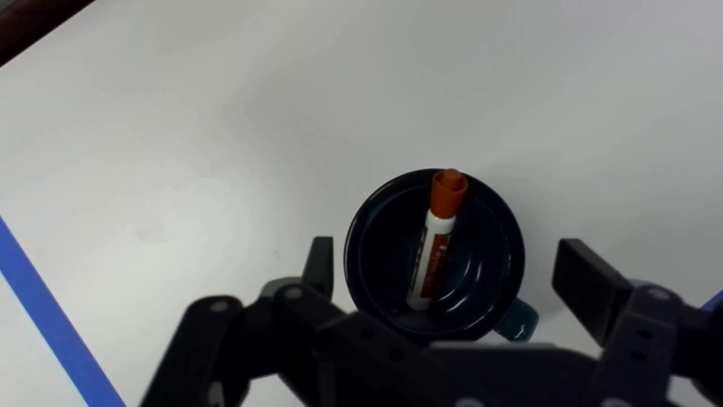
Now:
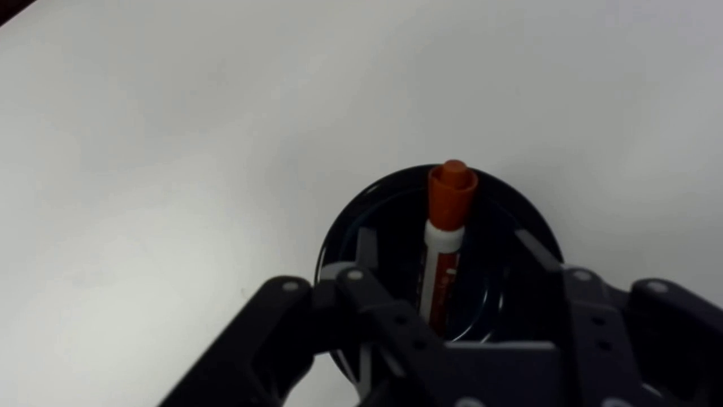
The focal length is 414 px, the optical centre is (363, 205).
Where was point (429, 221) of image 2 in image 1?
[430, 210]
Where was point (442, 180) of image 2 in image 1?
[442, 183]
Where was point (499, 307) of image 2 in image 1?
[476, 279]
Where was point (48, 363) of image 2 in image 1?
[119, 298]
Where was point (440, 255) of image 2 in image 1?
[436, 235]
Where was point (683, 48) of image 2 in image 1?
[648, 77]
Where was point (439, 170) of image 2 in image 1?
[440, 176]
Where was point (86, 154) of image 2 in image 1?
[149, 132]
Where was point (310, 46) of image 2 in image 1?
[340, 52]
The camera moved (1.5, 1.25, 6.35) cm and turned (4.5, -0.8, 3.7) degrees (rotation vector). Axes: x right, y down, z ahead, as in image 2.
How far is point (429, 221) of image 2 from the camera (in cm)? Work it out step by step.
In image 1: (430, 210)
Lens distortion: small
Corrected for the turn = (430, 210) rotated by (-4.5, 0.8, -3.7) degrees = (437, 238)
Shift in y = 238 - 221 = 17 px
Pixels from centre = 238 - 205 = 33 px
Depth = (focal length · move down - pixels from centre · move ahead) / shift = (414 · 1.25 - 33 · 6.35) / 17 = (517.5 - 209.55) / 17 = 307.95 / 17 = 18.1 cm
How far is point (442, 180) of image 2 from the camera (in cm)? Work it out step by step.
In image 1: (442, 183)
Lens distortion: small
Corrected for the turn = (442, 183) rotated by (-4.5, 0.8, -3.7) degrees = (447, 210)
Shift in y = 210 - 180 = 30 px
Pixels from centre = 210 - 205 = 5 px
Depth = (focal length · move down - pixels from centre · move ahead) / shift = (414 · 1.25 - 5 · 6.35) / 30 = (517.5 - 31.75) / 30 = 485.75 / 30 = 16.2 cm
